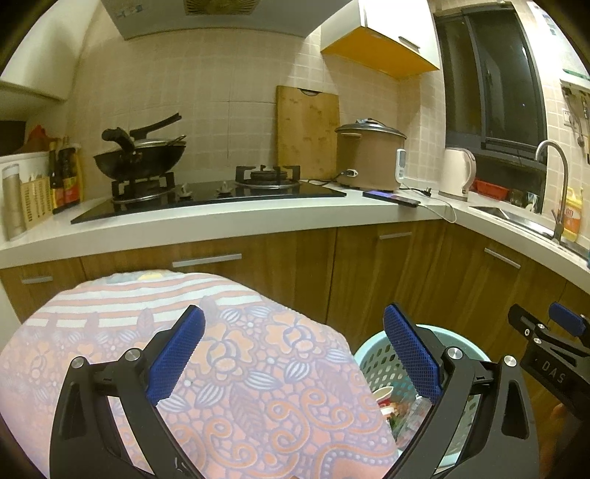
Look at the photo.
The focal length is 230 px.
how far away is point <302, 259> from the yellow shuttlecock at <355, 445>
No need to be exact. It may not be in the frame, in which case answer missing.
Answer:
missing
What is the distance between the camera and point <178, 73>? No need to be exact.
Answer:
67 cm
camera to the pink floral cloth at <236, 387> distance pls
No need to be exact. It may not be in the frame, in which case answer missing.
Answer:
20 cm
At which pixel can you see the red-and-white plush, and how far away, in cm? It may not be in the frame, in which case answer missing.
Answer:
missing
